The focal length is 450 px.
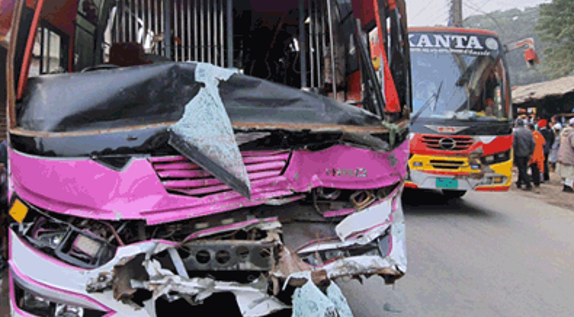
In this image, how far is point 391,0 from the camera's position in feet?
9.91

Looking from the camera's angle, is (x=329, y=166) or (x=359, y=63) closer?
(x=329, y=166)

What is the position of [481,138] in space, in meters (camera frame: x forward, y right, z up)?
(6.98, 2.87, 0.30)

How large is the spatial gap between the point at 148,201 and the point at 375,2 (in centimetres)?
205

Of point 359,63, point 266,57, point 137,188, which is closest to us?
point 137,188

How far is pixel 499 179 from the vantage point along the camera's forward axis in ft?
23.2

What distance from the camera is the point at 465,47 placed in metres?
7.46

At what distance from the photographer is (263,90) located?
261cm

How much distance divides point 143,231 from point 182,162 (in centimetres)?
39

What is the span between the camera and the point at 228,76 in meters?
2.56

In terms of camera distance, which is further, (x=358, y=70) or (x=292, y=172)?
(x=358, y=70)

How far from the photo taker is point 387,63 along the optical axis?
306 centimetres

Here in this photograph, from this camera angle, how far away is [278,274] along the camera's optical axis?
2.24 m

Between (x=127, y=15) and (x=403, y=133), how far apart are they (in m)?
2.84

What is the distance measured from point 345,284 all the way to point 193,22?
2.77 m

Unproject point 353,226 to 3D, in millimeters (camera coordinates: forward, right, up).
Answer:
(2627, 374, -385)

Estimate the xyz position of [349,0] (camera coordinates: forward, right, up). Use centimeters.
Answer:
(367, 49, 127)

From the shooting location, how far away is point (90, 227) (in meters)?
2.19

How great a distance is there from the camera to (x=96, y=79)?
245 centimetres

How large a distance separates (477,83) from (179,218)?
6.44 m

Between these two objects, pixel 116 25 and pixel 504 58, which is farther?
pixel 504 58

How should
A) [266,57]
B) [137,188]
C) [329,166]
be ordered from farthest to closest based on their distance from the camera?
[266,57], [329,166], [137,188]

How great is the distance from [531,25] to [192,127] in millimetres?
81559
